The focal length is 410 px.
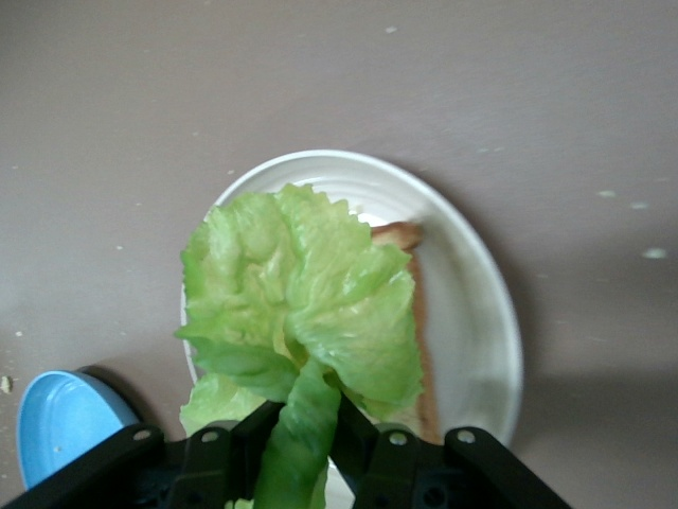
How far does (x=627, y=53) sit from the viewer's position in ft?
0.531

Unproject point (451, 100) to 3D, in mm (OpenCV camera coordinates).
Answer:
(53, -75, 197)

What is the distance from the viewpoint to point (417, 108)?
20.5 cm

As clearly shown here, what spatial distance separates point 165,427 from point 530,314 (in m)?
0.293

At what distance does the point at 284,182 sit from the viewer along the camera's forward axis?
0.229 metres

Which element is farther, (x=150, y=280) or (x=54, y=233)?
(x=54, y=233)

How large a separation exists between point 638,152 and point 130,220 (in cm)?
33.1

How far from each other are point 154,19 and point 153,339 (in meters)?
0.240

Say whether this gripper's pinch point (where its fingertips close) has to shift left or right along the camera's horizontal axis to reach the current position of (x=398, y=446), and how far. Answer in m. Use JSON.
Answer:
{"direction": "right", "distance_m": 0.025}

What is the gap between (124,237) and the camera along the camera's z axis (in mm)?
332

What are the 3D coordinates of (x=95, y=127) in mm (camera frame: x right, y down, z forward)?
(-204, -107, 337)

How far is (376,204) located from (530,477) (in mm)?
141

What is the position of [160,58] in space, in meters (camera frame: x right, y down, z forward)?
(-0.130, -0.142, 0.292)

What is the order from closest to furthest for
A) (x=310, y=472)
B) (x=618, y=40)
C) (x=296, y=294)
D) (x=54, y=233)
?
(x=310, y=472), (x=296, y=294), (x=618, y=40), (x=54, y=233)

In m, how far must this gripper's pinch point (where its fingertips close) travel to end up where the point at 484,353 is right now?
0.081

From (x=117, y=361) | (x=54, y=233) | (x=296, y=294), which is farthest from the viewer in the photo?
(x=54, y=233)

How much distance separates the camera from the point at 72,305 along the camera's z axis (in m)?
0.382

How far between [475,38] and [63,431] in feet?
1.589

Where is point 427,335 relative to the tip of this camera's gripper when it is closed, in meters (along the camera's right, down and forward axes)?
(0.054, -0.020, 0.042)

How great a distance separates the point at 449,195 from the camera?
0.663ft

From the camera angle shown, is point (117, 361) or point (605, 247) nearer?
point (605, 247)

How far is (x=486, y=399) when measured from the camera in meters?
0.187

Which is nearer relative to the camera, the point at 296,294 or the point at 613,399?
the point at 296,294

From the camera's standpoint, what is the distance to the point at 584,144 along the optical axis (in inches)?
6.78

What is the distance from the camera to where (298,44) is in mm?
235

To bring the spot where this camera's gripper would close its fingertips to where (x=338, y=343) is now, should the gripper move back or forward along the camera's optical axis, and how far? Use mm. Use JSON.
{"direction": "back", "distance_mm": 35}

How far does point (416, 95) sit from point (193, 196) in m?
0.170
